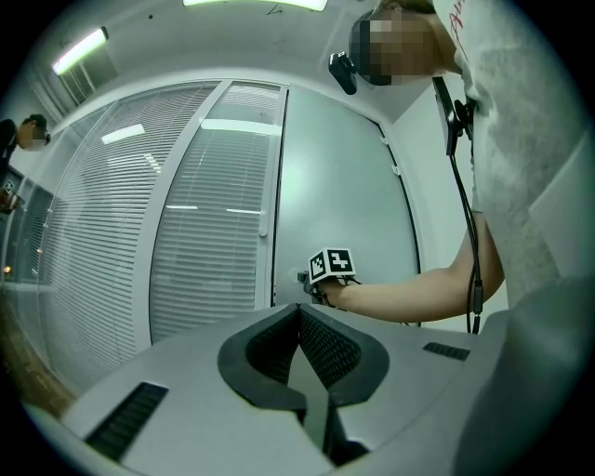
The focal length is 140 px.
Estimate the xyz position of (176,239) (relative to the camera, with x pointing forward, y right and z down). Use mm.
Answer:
(410, -432, 10)

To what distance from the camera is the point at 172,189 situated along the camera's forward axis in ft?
1.426

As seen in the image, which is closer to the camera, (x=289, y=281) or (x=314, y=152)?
(x=289, y=281)

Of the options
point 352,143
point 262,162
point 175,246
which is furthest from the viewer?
point 352,143

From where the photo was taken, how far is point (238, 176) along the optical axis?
0.510 meters

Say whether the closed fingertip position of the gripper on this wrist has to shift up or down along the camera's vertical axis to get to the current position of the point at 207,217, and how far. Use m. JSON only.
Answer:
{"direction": "up", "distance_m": 0.124}

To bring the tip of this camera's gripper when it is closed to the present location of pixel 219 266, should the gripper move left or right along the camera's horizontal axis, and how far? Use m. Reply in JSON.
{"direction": "left", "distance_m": 0.267}

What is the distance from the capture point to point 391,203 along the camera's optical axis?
0.716 m

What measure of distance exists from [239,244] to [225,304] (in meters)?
0.209

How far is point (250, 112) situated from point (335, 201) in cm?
67.8

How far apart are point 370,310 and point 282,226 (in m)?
0.385

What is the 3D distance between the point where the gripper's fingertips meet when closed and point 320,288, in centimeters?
22.8

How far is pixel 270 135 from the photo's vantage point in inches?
23.24

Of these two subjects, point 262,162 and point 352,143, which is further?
point 352,143

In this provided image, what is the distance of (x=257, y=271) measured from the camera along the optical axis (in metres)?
0.440

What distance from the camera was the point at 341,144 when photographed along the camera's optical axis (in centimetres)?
70.9

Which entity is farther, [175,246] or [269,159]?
[269,159]

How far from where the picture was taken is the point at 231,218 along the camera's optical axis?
471mm

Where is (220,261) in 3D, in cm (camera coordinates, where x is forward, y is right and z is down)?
(43.3, -25.7, 8.4)

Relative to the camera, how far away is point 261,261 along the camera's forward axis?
1.475ft

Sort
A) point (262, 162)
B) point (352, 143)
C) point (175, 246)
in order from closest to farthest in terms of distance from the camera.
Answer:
point (175, 246) < point (262, 162) < point (352, 143)

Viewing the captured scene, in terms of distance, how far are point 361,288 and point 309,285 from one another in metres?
0.129

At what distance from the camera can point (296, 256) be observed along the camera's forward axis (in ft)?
1.640

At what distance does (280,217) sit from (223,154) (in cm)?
37.9

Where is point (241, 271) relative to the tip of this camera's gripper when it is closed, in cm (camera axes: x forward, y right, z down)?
(33.1, -19.4, 6.4)

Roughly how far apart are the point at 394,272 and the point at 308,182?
23.82 inches

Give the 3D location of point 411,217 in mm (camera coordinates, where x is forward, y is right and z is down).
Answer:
(738, 717, -124)
